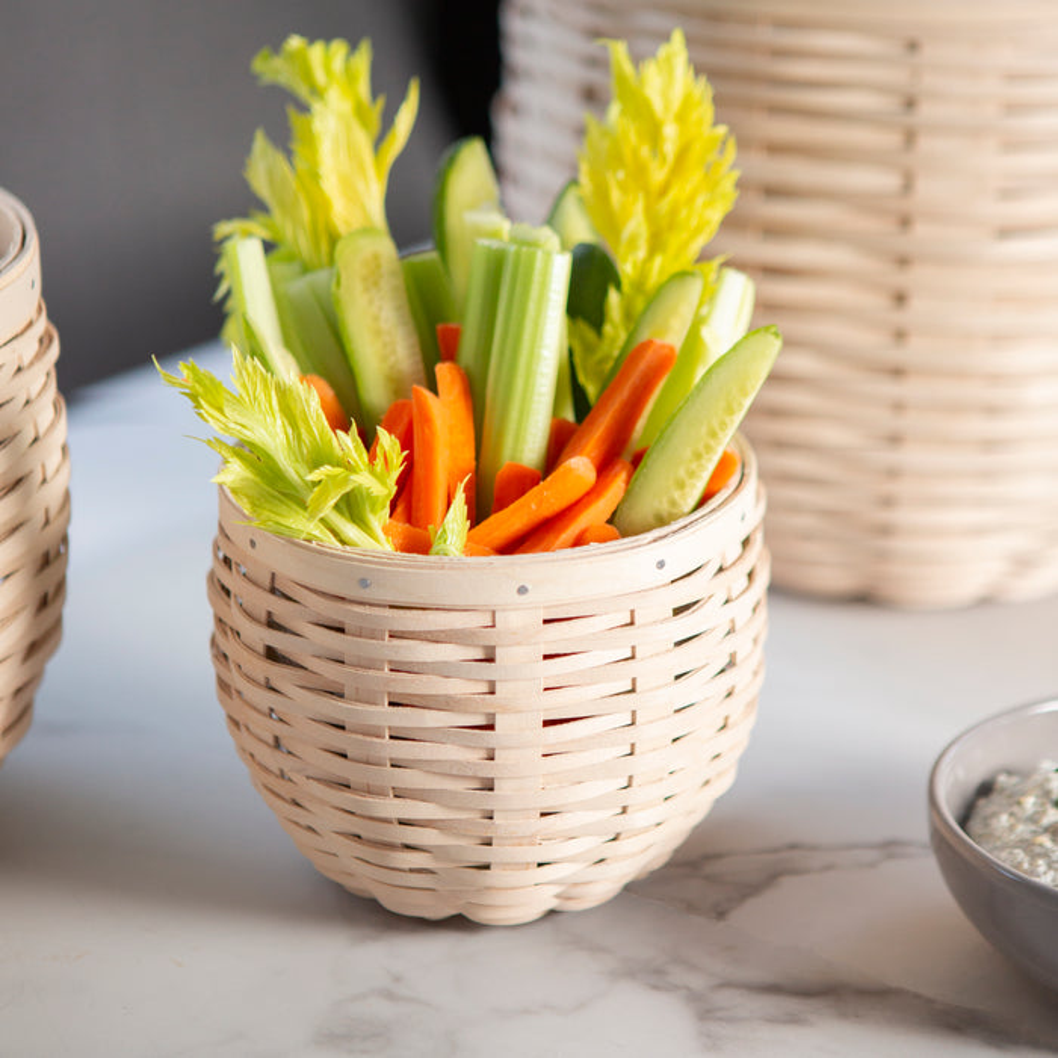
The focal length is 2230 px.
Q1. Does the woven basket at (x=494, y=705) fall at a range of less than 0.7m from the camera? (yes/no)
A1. Yes.

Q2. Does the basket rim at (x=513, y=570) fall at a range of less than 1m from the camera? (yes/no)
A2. Yes.

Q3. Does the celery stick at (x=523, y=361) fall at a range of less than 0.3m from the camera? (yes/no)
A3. No.

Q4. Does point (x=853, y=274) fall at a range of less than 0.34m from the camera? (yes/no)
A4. No.

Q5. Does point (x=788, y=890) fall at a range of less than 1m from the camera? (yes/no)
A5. Yes.

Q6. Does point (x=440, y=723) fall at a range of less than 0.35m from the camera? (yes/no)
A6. No.

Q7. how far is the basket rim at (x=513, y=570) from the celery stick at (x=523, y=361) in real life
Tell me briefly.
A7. About 0.082m.

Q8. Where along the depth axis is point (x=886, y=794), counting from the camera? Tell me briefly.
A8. That's 0.665m.

